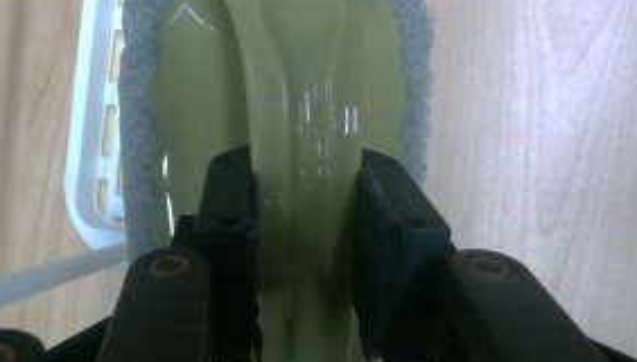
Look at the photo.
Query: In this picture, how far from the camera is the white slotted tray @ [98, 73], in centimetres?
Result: 19.8 cm
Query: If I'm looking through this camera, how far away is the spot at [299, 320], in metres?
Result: 0.096 m
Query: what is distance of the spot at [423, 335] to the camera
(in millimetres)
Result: 84 mm
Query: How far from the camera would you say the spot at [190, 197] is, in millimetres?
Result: 116 mm
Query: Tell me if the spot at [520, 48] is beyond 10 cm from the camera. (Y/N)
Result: Y
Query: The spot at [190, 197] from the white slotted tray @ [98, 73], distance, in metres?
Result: 0.115 m
